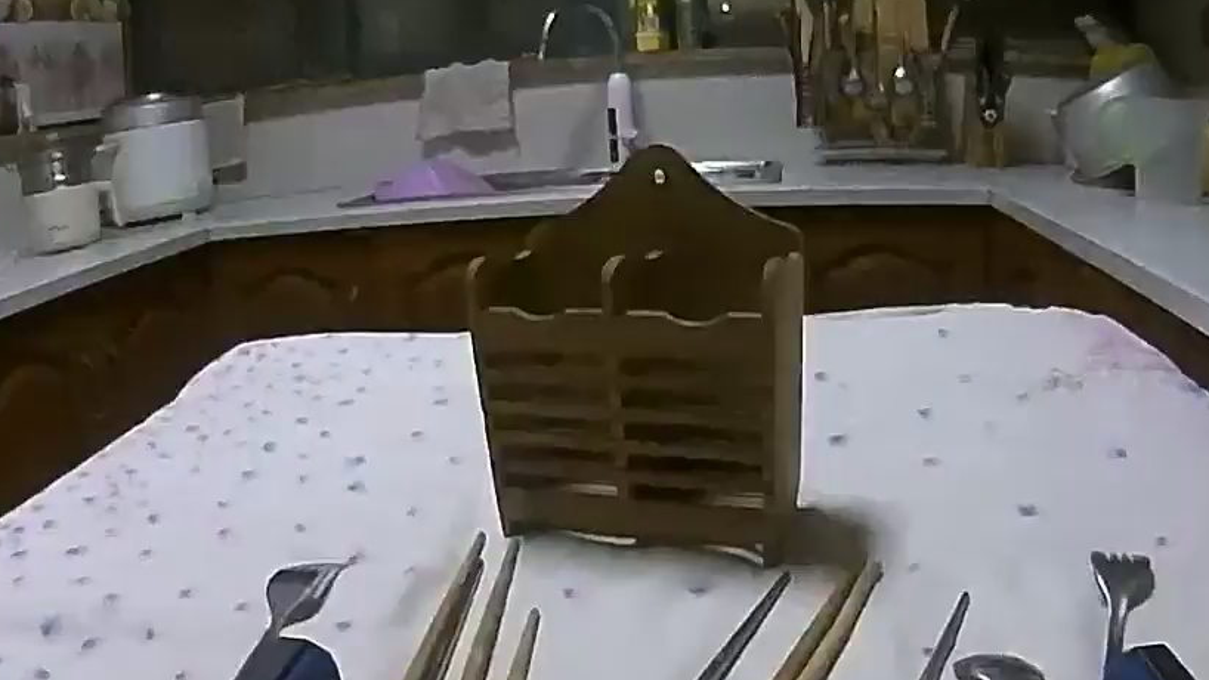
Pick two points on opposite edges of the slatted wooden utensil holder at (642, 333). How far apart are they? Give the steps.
Real size ≈ 18.9 cm
Edge pixels: (632, 538), (637, 151)
Size in the image = √((637 − 632)² + (538 − 151)²) = 387 px
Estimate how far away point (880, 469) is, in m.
0.503
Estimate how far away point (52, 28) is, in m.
1.715
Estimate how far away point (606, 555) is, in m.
0.424
